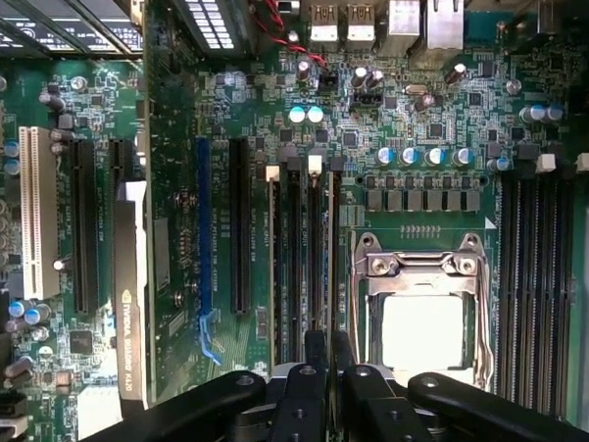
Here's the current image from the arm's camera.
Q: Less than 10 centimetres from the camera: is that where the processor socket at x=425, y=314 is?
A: no
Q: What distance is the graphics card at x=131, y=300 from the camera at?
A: 13.5 centimetres
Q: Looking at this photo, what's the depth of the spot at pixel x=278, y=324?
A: 20.4 centimetres
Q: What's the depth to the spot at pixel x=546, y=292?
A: 20.3 centimetres
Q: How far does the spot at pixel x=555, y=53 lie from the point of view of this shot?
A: 20.4 centimetres
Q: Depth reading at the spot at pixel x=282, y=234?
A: 20.1 centimetres
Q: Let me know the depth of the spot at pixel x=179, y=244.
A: 16.3 centimetres
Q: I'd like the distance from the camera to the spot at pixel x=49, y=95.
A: 19.1 centimetres
